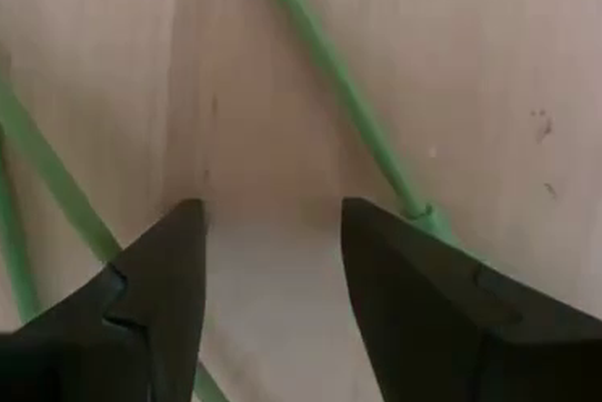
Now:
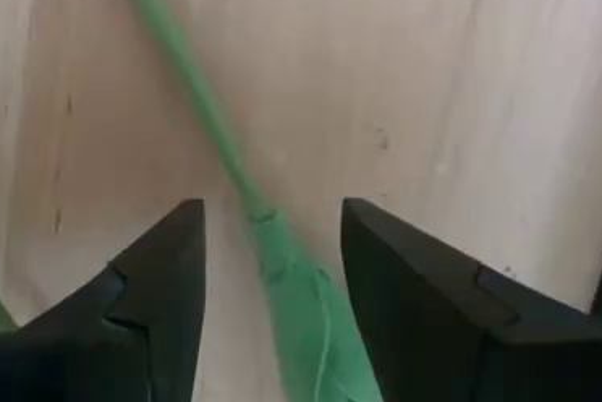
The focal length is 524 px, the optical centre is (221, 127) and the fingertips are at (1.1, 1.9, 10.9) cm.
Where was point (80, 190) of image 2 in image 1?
[229, 190]
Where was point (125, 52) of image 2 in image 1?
[268, 50]
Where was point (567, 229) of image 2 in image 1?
out of view
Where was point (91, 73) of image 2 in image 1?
[235, 73]
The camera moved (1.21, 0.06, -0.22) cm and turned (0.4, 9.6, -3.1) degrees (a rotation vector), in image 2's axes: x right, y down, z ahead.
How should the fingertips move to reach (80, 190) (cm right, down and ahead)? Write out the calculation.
Same point in image 1: (229, 190)
Lens distortion: small
With the camera's turn undone = (229, 190) rotated by (-0.4, -9.6, 3.1) degrees = (137, 192)
Disparity in x = 137 − 80 = 57 px
Pixels from centre = 137 − 221 = -84 px
Depth = (focal length × move right − pixels from centre × move ahead) / disparity = (524 × 1.21 − (-84) × (-0.22)) / 57 = (634.04 − 18.48) / 57 = 615.56 / 57 = 10.8 cm
Right of the camera = (x − centre x) × depth / focal length = (80 − 221) × 10.8 / 524 = -2.9 cm
Down from the camera = (y − centre y) × depth / focal length = (190 − 127) × 10.8 / 524 = 1.3 cm
From the fingertips = (right, down, depth) − fingertips = (-2.9, 1.3, 10.8) − (1.1, 1.9, 10.9) = (-4.0, -0.6, -0.1) cm
Between the fingers? maybe
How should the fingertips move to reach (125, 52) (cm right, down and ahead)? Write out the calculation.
Same point in image 1: (268, 50)
Lens distortion: small
With the camera's turn undone = (268, 50) rotated by (-0.4, -9.6, 3.1) degrees = (184, 54)
Disparity in x = 184 − 125 = 59 px
Pixels from centre = 184 − 221 = -37 px
Depth = (focal length × move right − pixels from centre × move ahead) / disparity = (524 × 1.21 − (-37) × (-0.22)) / 59 = (634.04 − 8.14) / 59 = 625.9 / 59 = 10.6 cm
Right of the camera = (x − centre x) × depth / focal length = (125 − 221) × 10.6 / 524 = -1.9 cm
Down from the camera = (y − centre y) × depth / focal length = (52 − 127) × 10.6 / 524 = -1.5 cm
From the fingertips = (right, down, depth) − fingertips = (-1.9, -1.5, 10.6) − (1.1, 1.9, 10.9) = (-3.0, -3.4, -0.3) cm
Between the fingers? no
